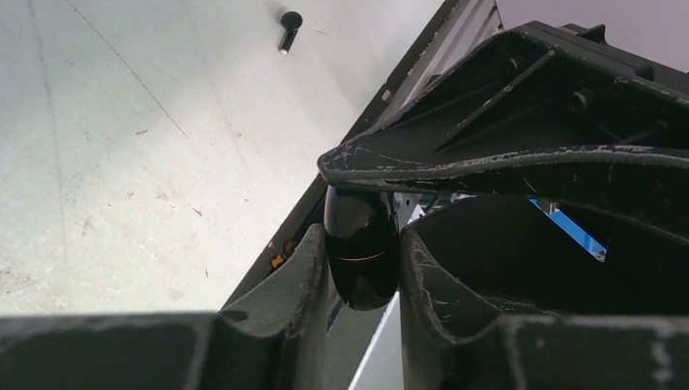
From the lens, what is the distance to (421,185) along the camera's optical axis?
0.119 meters

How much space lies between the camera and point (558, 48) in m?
0.114

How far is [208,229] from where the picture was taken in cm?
27.8

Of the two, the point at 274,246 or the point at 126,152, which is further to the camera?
the point at 274,246

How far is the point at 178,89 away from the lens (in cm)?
26.0

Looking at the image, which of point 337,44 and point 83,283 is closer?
point 83,283

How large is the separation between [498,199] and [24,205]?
0.717ft

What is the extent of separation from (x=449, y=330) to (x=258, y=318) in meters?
0.033

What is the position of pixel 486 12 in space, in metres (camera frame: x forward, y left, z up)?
(0.570, -0.200, 0.258)

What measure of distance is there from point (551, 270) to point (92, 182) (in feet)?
0.735

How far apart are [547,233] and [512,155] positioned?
66mm

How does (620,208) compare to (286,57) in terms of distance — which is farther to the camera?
(286,57)

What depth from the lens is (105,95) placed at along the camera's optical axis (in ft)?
0.759

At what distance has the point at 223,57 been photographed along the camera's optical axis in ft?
0.923

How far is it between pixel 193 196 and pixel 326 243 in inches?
6.57

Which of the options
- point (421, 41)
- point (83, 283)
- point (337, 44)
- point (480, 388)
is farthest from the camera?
point (421, 41)

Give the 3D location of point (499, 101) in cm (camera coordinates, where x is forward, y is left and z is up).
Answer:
(12.2, -4.7, 2.8)

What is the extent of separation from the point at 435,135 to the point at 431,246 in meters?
0.051

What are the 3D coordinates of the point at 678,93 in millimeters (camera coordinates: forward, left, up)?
(88, -75, 23)

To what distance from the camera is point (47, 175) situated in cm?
21.5

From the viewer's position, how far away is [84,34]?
0.224 metres

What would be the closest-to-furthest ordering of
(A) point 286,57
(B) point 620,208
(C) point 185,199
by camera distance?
(B) point 620,208 < (C) point 185,199 < (A) point 286,57

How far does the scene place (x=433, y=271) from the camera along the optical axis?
0.101 metres
